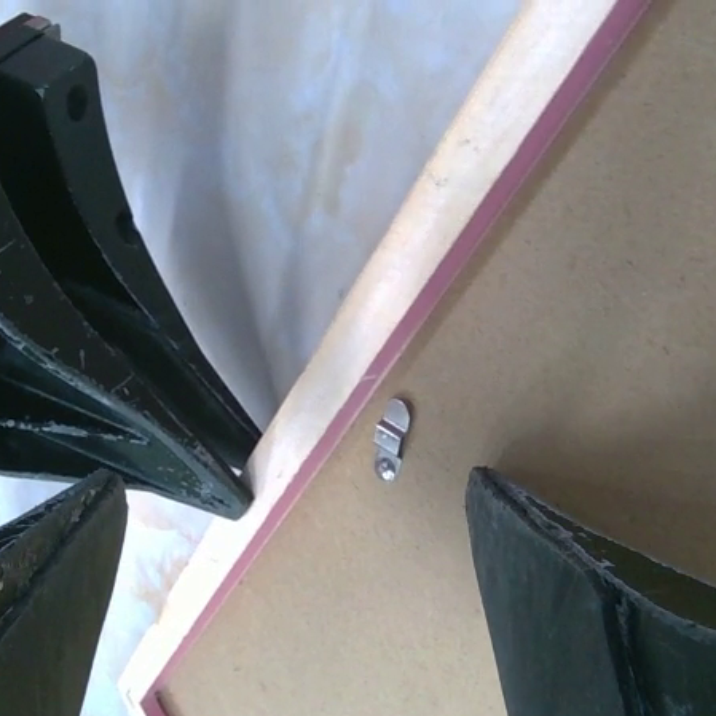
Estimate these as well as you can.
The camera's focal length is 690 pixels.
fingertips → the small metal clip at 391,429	32 mm
